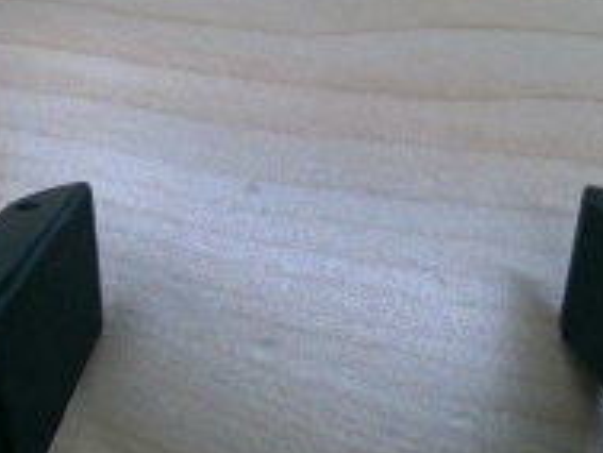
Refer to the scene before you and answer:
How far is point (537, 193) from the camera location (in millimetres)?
114

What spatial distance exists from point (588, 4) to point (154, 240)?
0.093 meters

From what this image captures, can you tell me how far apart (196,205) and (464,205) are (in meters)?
0.043

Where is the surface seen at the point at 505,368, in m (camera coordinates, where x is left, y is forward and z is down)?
(-0.029, 0.101, 0.020)

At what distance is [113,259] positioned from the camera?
0.107 meters

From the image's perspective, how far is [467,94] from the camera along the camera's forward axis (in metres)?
0.123

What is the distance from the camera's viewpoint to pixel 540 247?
110 mm

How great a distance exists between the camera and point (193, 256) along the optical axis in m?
0.107

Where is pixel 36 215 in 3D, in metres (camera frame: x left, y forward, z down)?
(0.029, 0.076, -0.001)

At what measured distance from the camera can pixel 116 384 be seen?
9.8 centimetres

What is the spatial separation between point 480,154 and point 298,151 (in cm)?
3.0

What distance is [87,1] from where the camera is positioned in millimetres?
130

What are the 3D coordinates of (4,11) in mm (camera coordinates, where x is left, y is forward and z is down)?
(57, 129, -41)

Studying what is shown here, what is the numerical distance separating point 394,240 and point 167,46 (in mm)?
55

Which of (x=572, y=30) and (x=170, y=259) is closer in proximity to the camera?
(x=170, y=259)

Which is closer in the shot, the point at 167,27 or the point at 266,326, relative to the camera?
the point at 266,326

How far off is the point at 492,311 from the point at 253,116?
5.1 centimetres

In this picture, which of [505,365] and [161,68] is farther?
[161,68]

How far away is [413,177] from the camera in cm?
11.5

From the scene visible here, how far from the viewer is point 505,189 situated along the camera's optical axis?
11.4cm

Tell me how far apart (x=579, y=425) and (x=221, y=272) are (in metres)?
0.055
